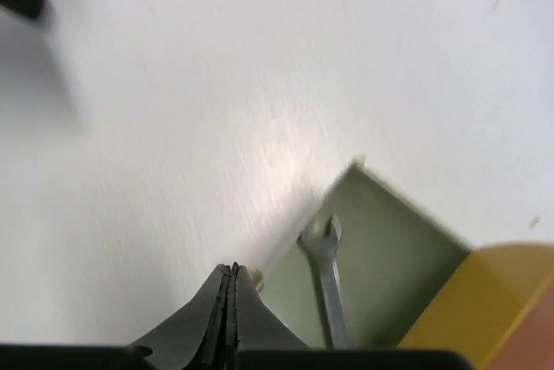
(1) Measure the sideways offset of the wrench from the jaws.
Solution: right by 58 mm
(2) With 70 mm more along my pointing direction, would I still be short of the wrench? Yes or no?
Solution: yes
